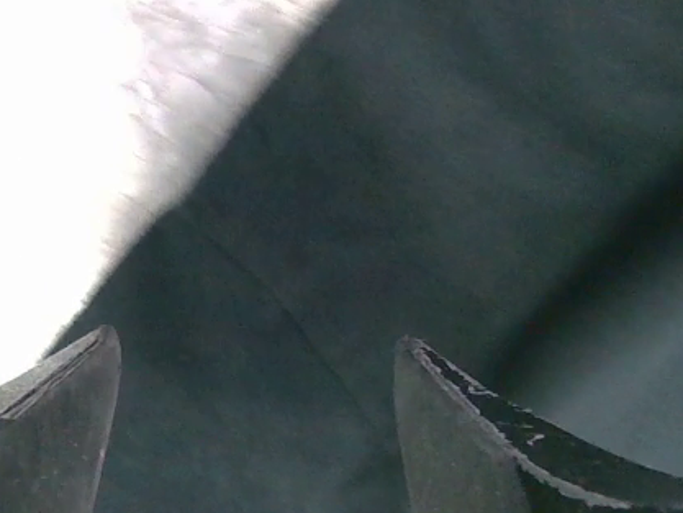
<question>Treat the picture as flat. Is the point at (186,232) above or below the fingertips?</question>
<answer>above</answer>
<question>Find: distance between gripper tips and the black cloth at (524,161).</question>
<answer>3.3 in</answer>
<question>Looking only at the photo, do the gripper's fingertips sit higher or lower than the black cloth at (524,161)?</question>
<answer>lower</answer>
